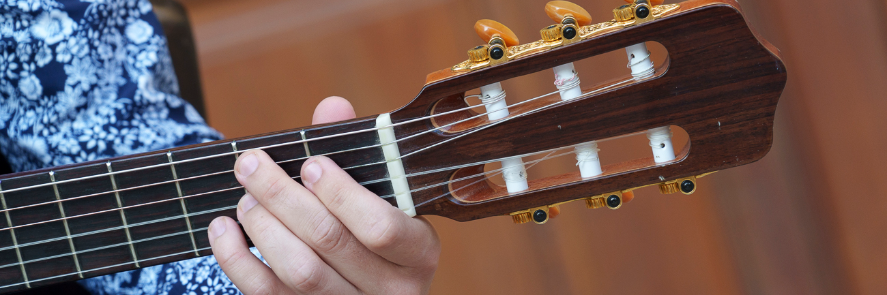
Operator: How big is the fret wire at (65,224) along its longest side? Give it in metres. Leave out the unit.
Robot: 0.05
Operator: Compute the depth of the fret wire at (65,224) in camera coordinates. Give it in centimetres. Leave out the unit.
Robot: 30
